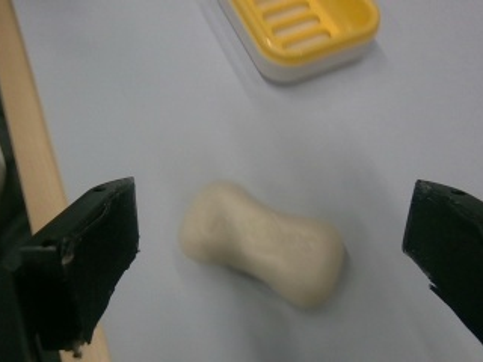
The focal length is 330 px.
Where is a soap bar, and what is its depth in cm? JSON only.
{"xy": [281, 246], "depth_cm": 17.4}
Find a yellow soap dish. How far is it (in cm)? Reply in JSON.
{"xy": [301, 35], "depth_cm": 25.6}
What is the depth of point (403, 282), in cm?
20.1
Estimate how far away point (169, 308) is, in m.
0.193
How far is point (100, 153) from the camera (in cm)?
22.9
